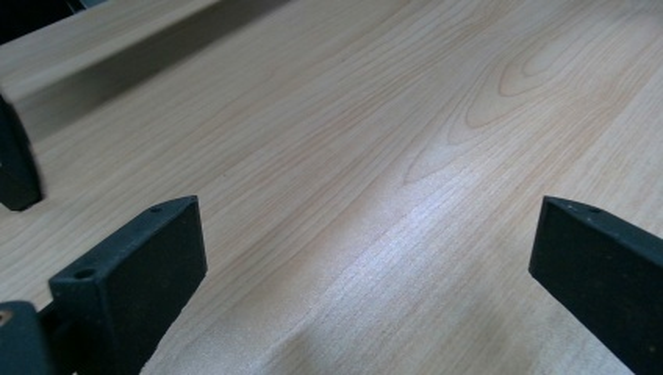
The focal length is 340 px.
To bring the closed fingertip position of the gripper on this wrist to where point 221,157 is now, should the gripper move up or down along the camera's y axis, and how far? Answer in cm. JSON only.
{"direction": "up", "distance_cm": 2.4}

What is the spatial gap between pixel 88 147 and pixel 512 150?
0.765 ft

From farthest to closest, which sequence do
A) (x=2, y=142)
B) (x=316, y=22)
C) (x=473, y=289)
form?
(x=316, y=22) → (x=2, y=142) → (x=473, y=289)

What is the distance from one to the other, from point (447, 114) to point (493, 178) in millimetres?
46

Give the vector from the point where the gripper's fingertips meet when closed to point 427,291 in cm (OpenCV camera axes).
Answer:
(2.3, 2.7, 0.0)

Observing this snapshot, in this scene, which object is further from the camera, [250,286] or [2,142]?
[2,142]

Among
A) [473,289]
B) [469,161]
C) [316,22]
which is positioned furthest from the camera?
[316,22]

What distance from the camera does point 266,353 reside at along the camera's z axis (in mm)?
109

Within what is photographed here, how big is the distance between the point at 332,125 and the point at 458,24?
0.127 m

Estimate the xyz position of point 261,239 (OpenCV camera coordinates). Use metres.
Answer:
(-0.029, 0.021, 0.139)

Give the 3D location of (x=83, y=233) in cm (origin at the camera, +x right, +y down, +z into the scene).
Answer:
(-11.5, 2.1, 15.7)

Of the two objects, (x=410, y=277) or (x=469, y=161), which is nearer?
(x=410, y=277)

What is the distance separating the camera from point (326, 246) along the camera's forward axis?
0.132 metres

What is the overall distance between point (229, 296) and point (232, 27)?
0.813 ft

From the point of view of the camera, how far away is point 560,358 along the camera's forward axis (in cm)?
9.5

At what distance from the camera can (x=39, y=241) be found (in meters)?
0.158

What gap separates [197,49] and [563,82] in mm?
255

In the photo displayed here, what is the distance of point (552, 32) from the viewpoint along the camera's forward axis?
0.673 ft

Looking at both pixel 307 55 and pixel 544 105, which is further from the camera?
pixel 307 55

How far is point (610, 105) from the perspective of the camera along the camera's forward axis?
15.7 cm

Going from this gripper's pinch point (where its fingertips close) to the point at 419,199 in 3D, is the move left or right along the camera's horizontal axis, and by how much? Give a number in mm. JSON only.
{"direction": "right", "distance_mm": 27}

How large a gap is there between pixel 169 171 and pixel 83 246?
5.1 cm

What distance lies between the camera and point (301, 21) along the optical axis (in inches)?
10.89

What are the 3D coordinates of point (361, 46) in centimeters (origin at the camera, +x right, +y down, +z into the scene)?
(2.1, -9.7, 23.1)

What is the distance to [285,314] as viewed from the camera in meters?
0.117

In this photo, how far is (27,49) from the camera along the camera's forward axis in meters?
0.336

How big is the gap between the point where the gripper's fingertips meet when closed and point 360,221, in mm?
25
